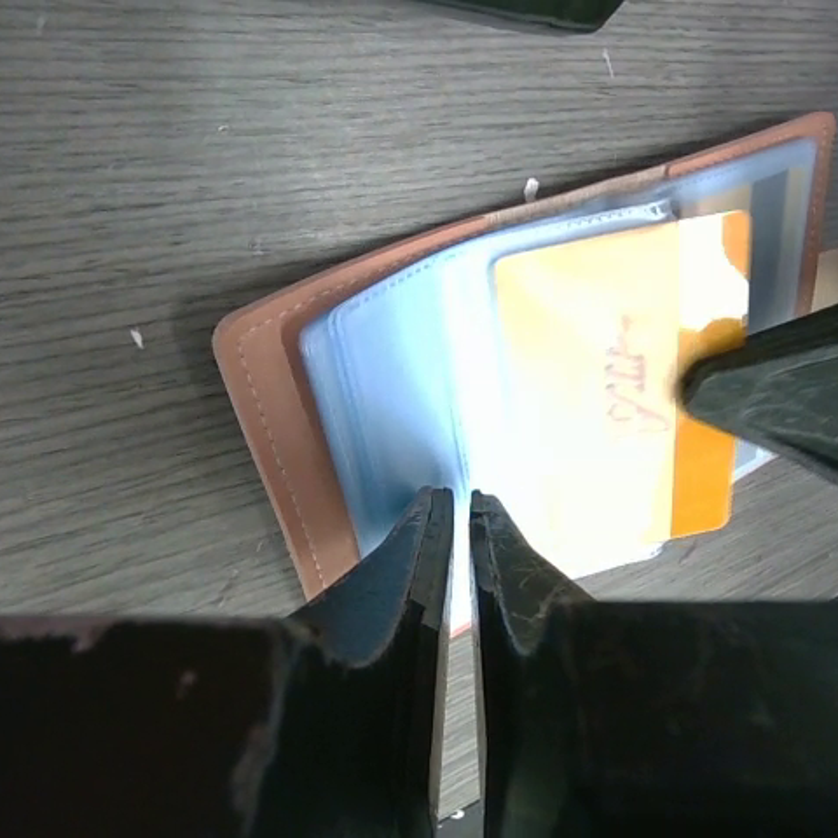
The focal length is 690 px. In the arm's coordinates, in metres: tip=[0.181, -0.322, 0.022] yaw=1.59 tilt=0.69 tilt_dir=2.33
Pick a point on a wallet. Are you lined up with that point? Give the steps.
Wallet: pixel (770, 173)
Going straight down, the gripper lands at: (430, 484)
Offset right in the image: about 0.085 m
Offset up in the image: about 0.064 m
Image right, in the arm's axes = (cos(yaw), sin(yaw)) = (cos(1.59), sin(1.59)) = (-0.019, 1.000)
Image up, in the arm's axes = (-sin(yaw), cos(yaw)) = (-1.000, -0.019)
Move = offset right * image right + offset up * image up = 0.085 * (-0.019, 1.000) + 0.064 * (-1.000, -0.019) = (-0.066, 0.084) m
Target = tip + move = (0.181, -0.322) + (-0.066, 0.084) = (0.115, -0.238) m
Distance to move = sqrt((-0.066)^2 + 0.084^2) = 0.107 m
Lined up (within 0.02 m)? 0.107 >= 0.02, so no
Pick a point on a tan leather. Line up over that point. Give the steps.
Tan leather: pixel (257, 336)
Going straight down, the gripper lands at: (430, 484)
Offset right in the image: about -0.036 m
Offset up in the image: about 0.043 m
Image right, in the arm's axes = (cos(yaw), sin(yaw)) = (cos(1.59), sin(1.59)) = (-0.019, 1.000)
Image up, in the arm's axes = (-sin(yaw), cos(yaw)) = (-1.000, -0.019)
Move = offset right * image right + offset up * image up = -0.036 * (-0.019, 1.000) + 0.043 * (-1.000, -0.019) = (-0.042, -0.037) m
Target = tip + move = (0.181, -0.322) + (-0.042, -0.037) = (0.139, -0.359) m
Distance to move = sqrt((-0.042)^2 + (-0.037)^2) = 0.056 m
Lined up before moving (within 0.02 m)? 0.056 >= 0.02, so no
